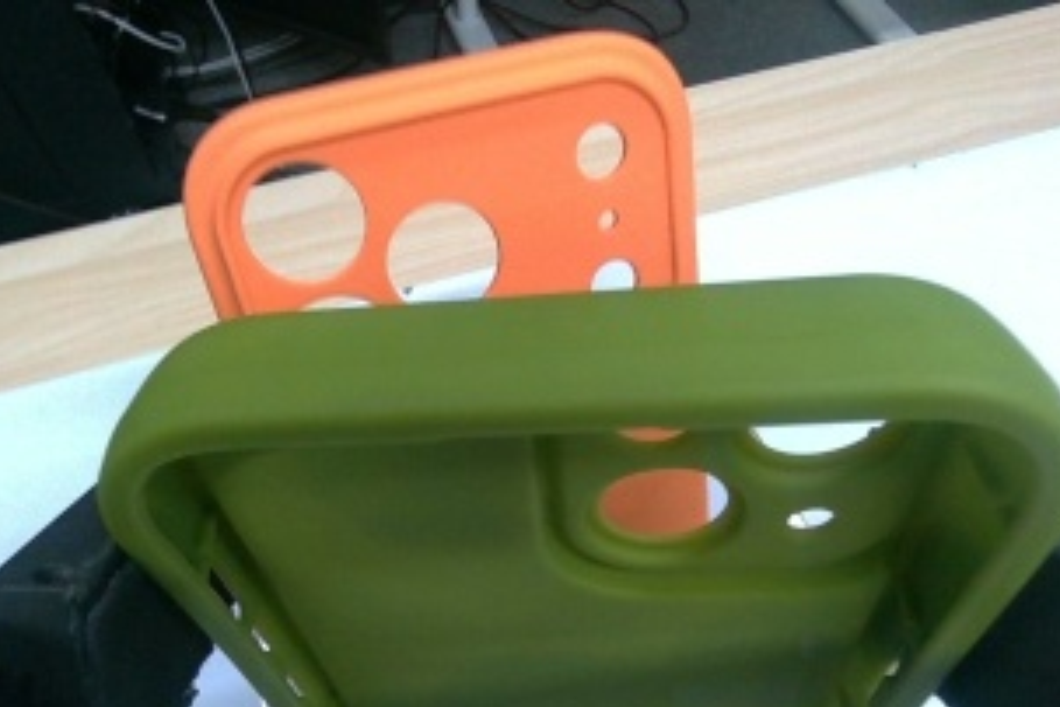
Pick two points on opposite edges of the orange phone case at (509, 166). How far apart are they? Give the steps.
Physical size ~ 7.2 cm
Opposite edges: (182, 191), (692, 153)
Size in the image = sqrt((692 - 182)**2 + (191 - 153)**2) = 511 px
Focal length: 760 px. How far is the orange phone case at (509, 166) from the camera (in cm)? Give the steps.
Distance = focal length * physical size / size in the image = 760 * 7.2 / 511 = 10.7 cm
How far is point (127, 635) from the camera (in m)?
0.07
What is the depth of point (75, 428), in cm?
24.3
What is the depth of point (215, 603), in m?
0.07
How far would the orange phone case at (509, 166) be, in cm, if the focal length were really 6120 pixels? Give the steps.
Distance = focal length * physical size / size in the image = 6120 * 7.2 / 511 = 86.2 cm
